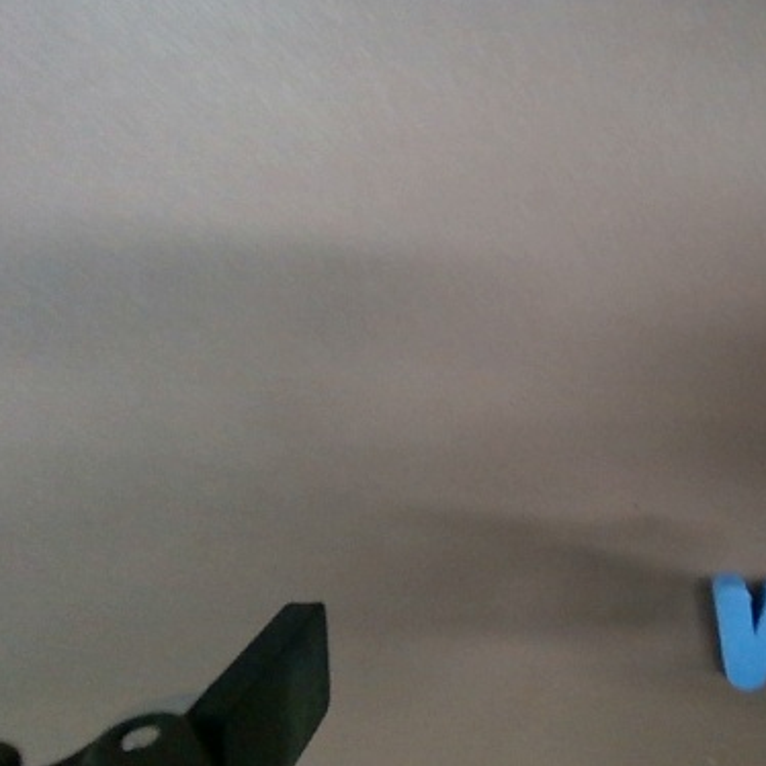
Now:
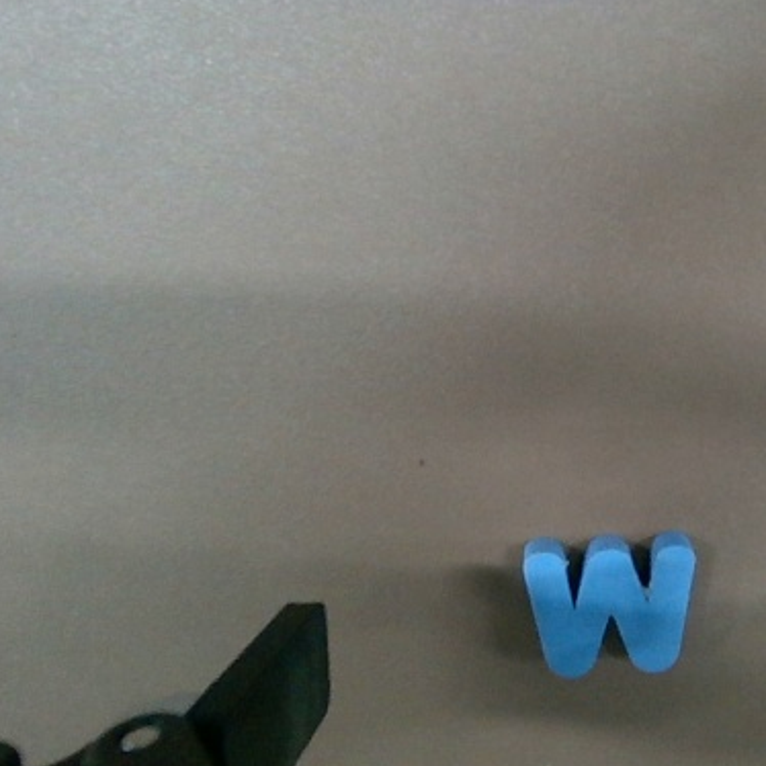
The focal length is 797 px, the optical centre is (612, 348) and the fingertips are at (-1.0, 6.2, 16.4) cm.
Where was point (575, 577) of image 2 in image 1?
[757, 608]
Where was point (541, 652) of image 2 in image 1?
[723, 667]
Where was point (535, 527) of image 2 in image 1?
[728, 567]
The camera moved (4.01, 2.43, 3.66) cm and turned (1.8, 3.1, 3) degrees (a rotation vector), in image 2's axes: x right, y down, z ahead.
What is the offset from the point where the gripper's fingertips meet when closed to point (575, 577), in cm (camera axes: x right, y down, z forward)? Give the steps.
Match in image 1: (757, 608)
Lens distortion: small
Corrected for the turn = (757, 608) rotated by (-1.8, -3.1, -3) degrees = (728, 627)
Parallax in x = 728 - 575 = 153 px
Pixels from centre = 728 - 612 = 116 px
Depth = (focal length × move right - pixels from centre × move ahead) / parallax = (797 × 4.01 - 116 × 3.66) / 153 = (3195.97 - 424.56) / 153 = 2771.41 / 153 = 18.1 cm
Right of the camera = (x - centre x) × depth / focal length = (575 - 612) × 18.1 / 797 = -0.8 cm
Down from the camera = (y - centre y) × depth / focal length = (577 - 348) × 18.1 / 797 = 5.2 cm
From the fingertips = (right, down, depth) - fingertips = (-0.8, 5.2, 18.1) - (-1.0, 6.2, 16.4) = (0.2, -1.0, 1.7) cm
Would closing now pinch that exact spot? no
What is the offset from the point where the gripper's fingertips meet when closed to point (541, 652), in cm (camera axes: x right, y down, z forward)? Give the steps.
Match in image 1: (723, 667)
Lens distortion: small
Corrected for the turn = (723, 667) rotated by (-1.8, -3.1, -3) degrees = (698, 689)
Parallax in x = 698 - 541 = 157 px
Pixels from centre = 698 - 612 = 86 px
Depth = (focal length × move right - pixels from centre × move ahead) / parallax = (797 × 4.01 - 86 × 3.66) / 157 = (3195.97 - 314.76) / 157 = 2881.21 / 157 = 18.4 cm
Right of the camera = (x - centre x) × depth / focal length = (541 - 612) × 18.4 / 797 = -1.6 cm
Down from the camera = (y - centre y) × depth / focal length = (652 - 348) × 18.4 / 797 = 7.0 cm
From the fingertips = (right, down, depth) - fingertips = (-1.6, 7.0, 18.4) - (-1.0, 6.2, 16.4) = (-0.6, 0.8, 2.0) cm
Would closing now pinch that exact spot? no
